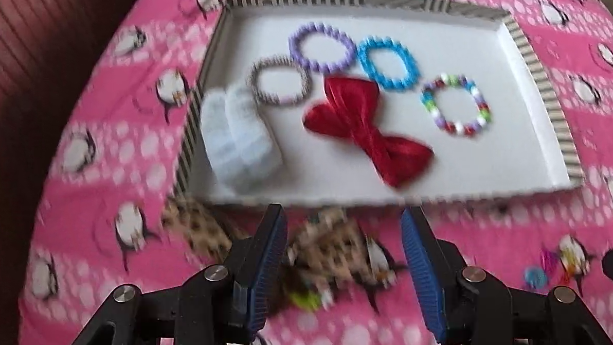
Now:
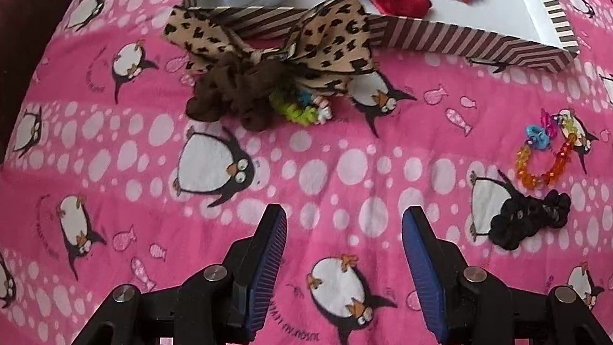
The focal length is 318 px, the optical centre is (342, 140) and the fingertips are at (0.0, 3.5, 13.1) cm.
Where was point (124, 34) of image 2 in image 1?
[122, 193]
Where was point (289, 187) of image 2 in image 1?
out of view
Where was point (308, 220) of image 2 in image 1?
out of view
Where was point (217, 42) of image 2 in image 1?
[216, 234]
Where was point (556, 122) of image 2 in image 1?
[555, 256]
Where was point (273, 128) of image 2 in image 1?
[281, 311]
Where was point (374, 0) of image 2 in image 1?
[373, 163]
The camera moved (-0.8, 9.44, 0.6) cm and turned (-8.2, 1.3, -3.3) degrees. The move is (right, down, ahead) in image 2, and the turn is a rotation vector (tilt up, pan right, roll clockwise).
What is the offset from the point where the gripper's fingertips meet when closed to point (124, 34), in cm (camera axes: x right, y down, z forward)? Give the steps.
Same point in image 1: (122, 193)
Lens distortion: too large to triangulate
Estimated depth ≈ 21.8 cm
Right of the camera ≈ -19.0 cm
Down from the camera ≈ -9.2 cm
Offset = (right, down, depth) - fingertips = (-19.0, -9.2, 21.8) - (0.0, 3.5, 13.1) = (-19.0, -12.7, 8.7) cm
Is that point where the fingertips would close? no
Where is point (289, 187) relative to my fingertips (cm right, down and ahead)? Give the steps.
Same point in image 1: out of view, so can't triangulate
Estimated depth ≈ 18.9 cm
Right of the camera = (x - centre x) × depth / focal length = (289 - 342) × 18.9 / 318 = -3.1 cm
Down from the camera = (y - centre y) × depth / focal length = (187 - 140) × 18.9 / 318 = 2.8 cm
Offset = (right, down, depth) - fingertips = (-3.1, 2.8, 18.9) - (0.0, 3.5, 13.1) = (-3.1, -0.7, 5.8) cm
Is that point where the fingertips would close? no
